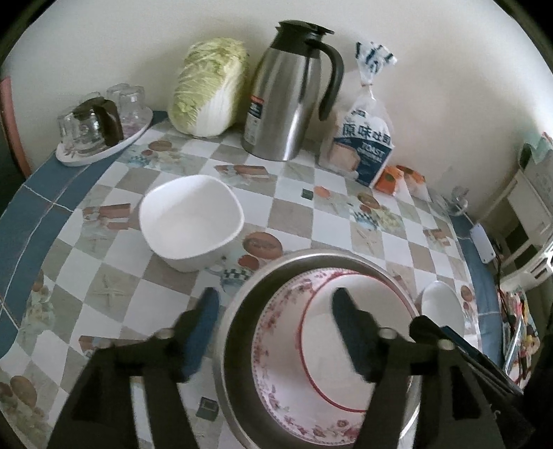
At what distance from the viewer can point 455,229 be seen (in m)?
0.45

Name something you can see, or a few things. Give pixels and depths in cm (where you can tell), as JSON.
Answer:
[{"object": "red-rimmed white bowl", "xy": [326, 340]}, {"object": "metal basin", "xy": [240, 332], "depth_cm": 15.5}, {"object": "floral plate", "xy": [275, 378], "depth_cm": 15.2}, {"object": "cabbage", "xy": [208, 89], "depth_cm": 30.9}, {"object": "squarish white bowl", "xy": [191, 221], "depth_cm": 28.0}, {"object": "toast bag", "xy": [367, 145], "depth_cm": 36.4}]

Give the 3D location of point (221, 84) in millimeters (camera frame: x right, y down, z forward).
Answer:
(-93, -245, 309)

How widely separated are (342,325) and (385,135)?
0.37 meters

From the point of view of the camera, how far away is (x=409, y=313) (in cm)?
15.9

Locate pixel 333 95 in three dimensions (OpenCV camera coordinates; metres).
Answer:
(0.089, -0.203, 0.287)

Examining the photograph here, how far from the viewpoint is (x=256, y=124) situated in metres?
0.37

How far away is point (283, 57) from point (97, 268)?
416 millimetres

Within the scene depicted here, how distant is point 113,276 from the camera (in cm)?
20.7

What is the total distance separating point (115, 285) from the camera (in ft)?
0.66

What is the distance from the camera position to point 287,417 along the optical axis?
121mm

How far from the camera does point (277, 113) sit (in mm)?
349

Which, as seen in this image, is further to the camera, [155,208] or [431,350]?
[155,208]

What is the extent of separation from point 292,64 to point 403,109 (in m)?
0.29

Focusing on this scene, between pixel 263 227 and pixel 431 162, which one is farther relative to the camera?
pixel 431 162

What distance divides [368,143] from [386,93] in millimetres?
164

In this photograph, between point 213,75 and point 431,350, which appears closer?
point 431,350

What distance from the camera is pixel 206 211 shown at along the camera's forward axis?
0.920ft
